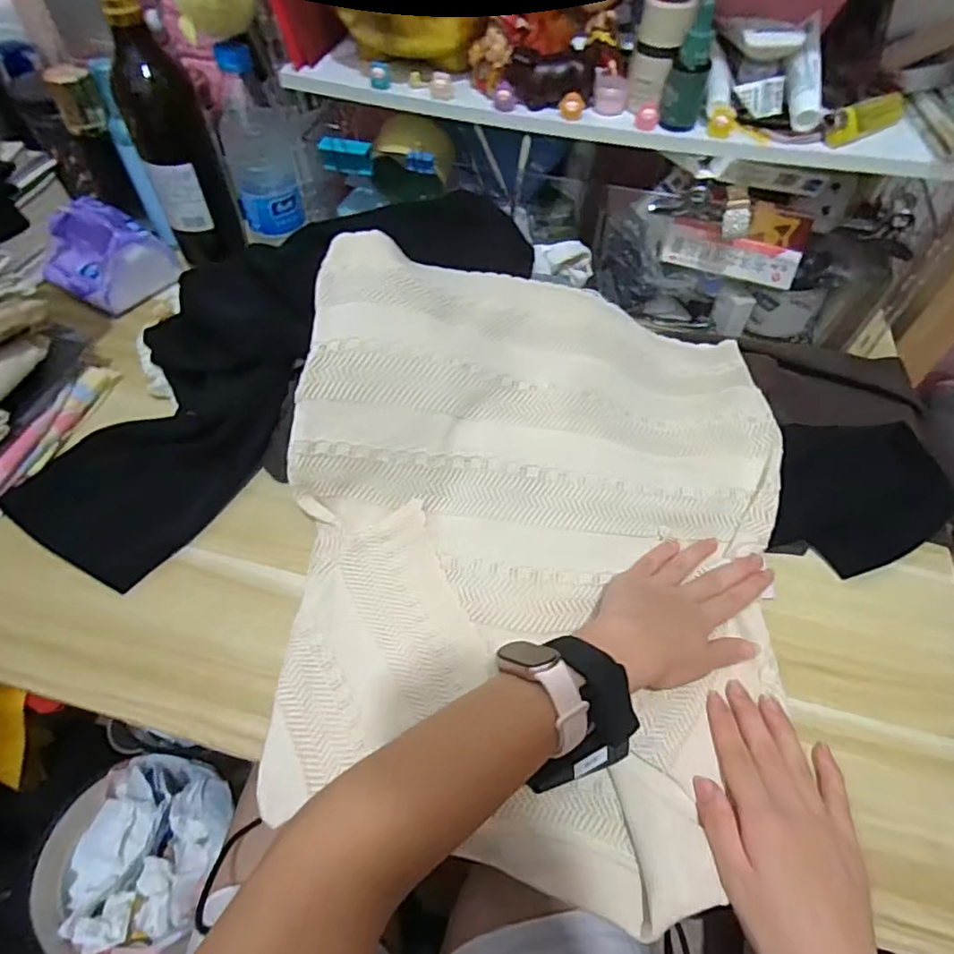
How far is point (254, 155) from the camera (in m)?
0.536
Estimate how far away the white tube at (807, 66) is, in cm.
46.4
